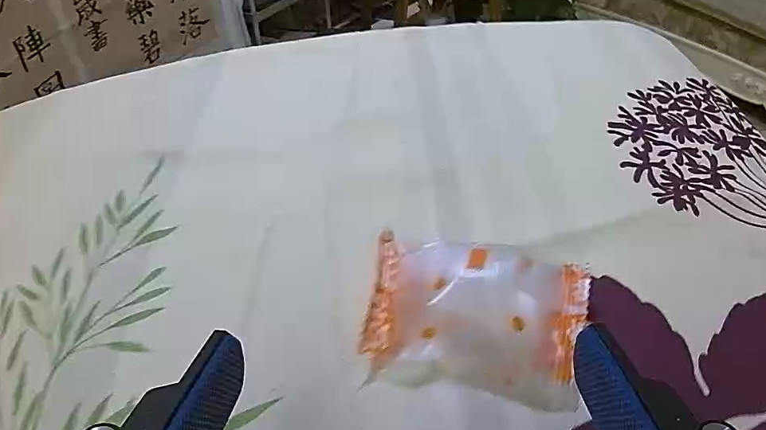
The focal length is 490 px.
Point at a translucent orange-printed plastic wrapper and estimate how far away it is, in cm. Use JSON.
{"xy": [491, 318], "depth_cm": 14.0}
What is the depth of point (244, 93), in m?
0.27
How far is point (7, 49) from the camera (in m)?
0.57
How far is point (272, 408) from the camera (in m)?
0.14
